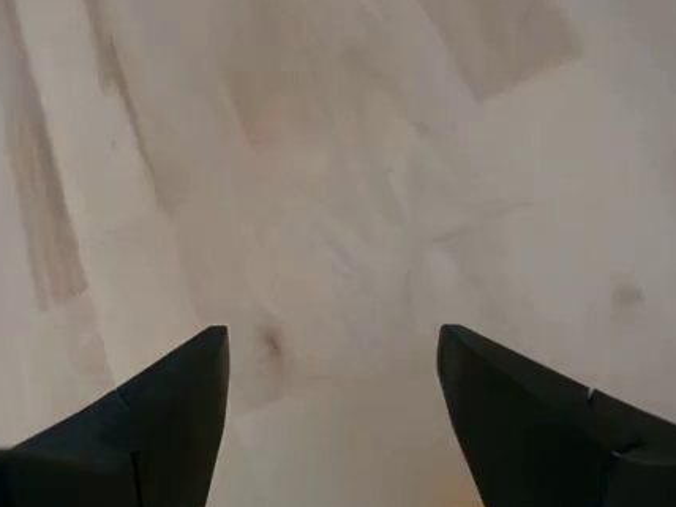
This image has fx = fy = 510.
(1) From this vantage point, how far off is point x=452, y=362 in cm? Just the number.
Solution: 10.0
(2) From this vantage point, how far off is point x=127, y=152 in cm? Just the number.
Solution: 23.0
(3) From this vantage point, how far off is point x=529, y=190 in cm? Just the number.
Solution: 19.6
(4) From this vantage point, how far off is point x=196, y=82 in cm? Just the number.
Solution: 23.3
